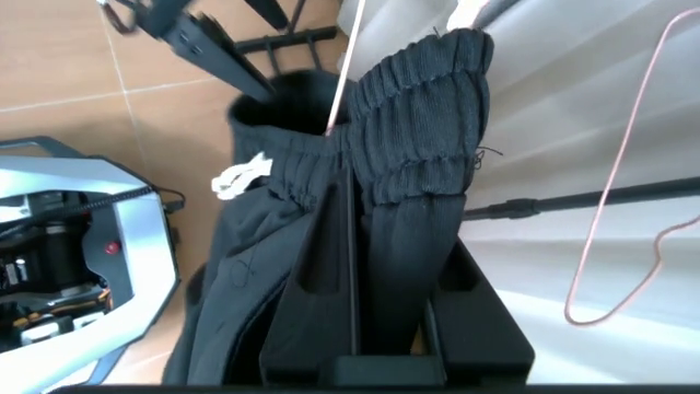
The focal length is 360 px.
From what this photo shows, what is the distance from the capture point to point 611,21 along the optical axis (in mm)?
534

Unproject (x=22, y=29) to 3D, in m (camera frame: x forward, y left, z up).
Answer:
(1.009, 0.949, 0.494)

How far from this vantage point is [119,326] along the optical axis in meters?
0.82

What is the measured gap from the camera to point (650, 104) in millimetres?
514

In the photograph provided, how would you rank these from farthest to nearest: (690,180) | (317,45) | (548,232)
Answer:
(317,45), (548,232), (690,180)

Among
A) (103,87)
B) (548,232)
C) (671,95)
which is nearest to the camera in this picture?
(671,95)

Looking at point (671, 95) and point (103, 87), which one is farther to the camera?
point (103, 87)

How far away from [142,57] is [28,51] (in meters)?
0.29

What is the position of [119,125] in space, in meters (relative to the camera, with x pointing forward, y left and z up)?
(1.077, 0.706, 0.226)

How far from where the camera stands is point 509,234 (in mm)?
919

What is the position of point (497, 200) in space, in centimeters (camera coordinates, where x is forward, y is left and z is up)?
(82.7, -35.3, -0.6)

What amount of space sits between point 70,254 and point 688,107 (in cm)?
121.6

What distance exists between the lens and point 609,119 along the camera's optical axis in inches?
22.95

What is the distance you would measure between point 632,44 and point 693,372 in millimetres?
518

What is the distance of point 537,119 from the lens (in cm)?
67.5

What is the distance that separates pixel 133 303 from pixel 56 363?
0.19 meters

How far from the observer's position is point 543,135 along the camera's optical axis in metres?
0.70

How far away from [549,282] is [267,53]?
1.15m

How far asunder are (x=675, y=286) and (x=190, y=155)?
122.7cm

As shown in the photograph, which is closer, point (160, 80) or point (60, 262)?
point (60, 262)

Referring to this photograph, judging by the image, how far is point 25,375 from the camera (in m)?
0.75

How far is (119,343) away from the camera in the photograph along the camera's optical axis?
32.28 inches

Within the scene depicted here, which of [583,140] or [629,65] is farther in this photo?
[583,140]
